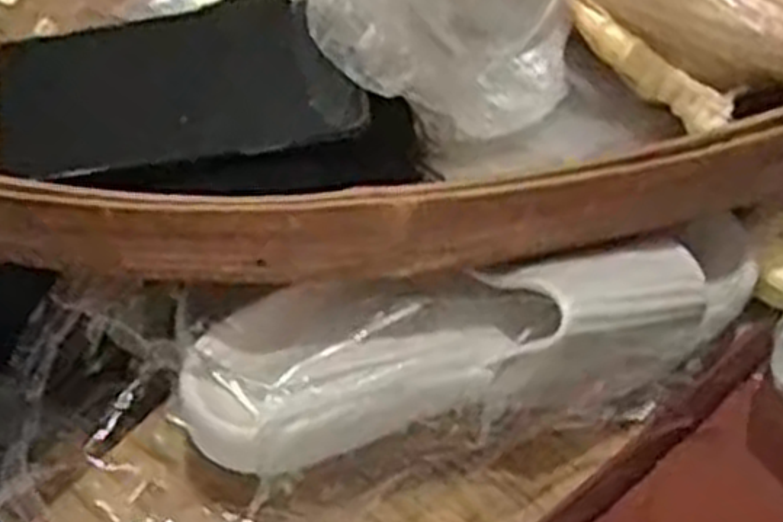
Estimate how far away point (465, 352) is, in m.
0.432
